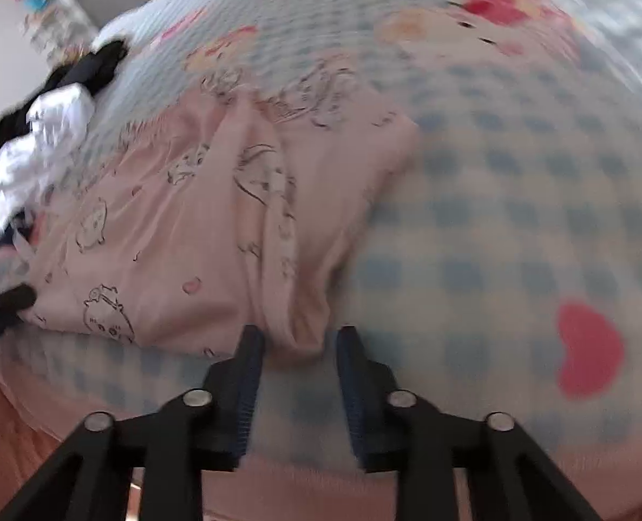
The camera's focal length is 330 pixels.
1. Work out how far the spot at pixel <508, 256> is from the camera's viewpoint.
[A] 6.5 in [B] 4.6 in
[B]
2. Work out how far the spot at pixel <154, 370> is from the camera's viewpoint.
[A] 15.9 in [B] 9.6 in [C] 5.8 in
[C]
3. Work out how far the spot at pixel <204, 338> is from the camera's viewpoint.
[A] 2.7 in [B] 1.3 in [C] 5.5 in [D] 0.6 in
[C]
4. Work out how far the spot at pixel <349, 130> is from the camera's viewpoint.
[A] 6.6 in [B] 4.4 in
[A]
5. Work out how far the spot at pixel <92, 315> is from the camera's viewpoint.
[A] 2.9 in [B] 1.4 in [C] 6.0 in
[C]
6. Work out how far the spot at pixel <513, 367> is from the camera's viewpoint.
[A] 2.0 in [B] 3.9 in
[B]
